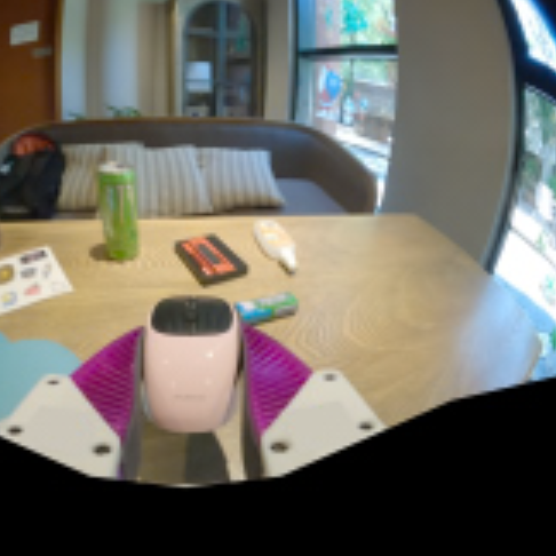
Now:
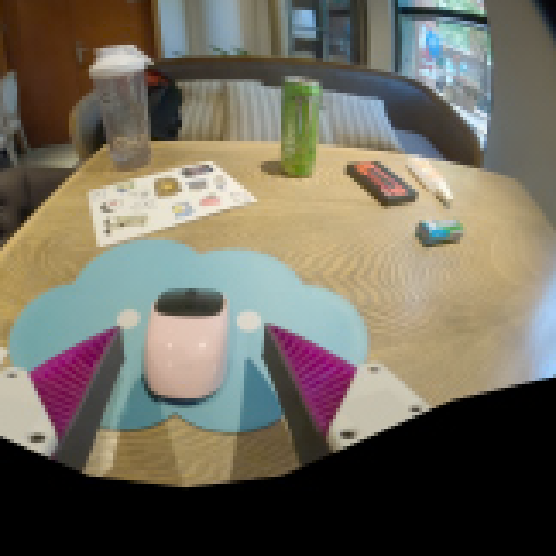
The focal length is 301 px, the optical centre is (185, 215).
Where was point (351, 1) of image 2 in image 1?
[252, 49]
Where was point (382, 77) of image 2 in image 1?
[268, 127]
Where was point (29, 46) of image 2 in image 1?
out of view
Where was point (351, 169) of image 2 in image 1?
[179, 248]
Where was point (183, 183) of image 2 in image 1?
[17, 271]
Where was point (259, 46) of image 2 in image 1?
[154, 101]
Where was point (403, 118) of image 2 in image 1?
[292, 166]
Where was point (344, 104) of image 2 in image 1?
[225, 160]
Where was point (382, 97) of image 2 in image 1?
[267, 148]
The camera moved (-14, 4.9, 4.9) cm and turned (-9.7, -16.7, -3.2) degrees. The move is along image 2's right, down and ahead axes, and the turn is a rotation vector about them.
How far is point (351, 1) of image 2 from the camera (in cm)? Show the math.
Same point in image 1: (252, 49)
Lens distortion: too large to triangulate
Depth by eye ≈ 188.5 cm
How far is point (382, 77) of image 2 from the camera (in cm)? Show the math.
Same point in image 1: (268, 127)
Lens distortion: too large to triangulate
Depth by eye ≈ 117.2 cm
